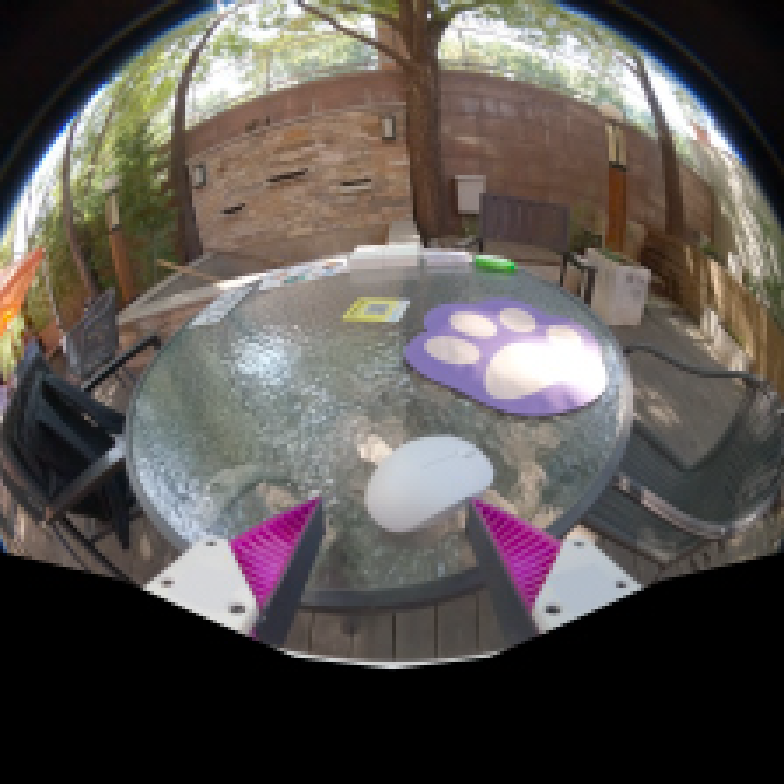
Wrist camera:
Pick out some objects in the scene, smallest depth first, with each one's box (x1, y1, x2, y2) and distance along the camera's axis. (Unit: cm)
1. white computer mouse: [364, 438, 494, 532]; 20.0 cm
2. purple paw mouse pad: [402, 298, 606, 416]; 35.6 cm
3. yellow card: [343, 298, 410, 322]; 48.0 cm
4. green object: [476, 256, 518, 273]; 60.5 cm
5. white box: [424, 248, 472, 266]; 65.6 cm
6. brown metal bench: [455, 192, 570, 266]; 130.4 cm
7. white box: [588, 248, 651, 326]; 174.0 cm
8. white box: [388, 217, 420, 245]; 241.2 cm
9. white box: [455, 175, 486, 214]; 272.0 cm

